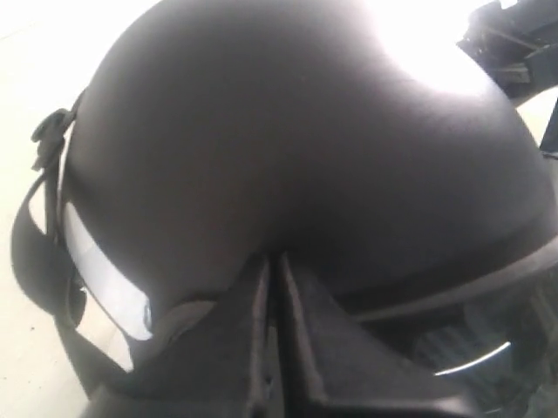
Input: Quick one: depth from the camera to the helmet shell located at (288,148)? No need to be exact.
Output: 13 centimeters.
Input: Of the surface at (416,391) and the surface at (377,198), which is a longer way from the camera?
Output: My answer is the surface at (377,198).
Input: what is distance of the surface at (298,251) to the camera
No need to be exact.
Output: About 13 centimeters.
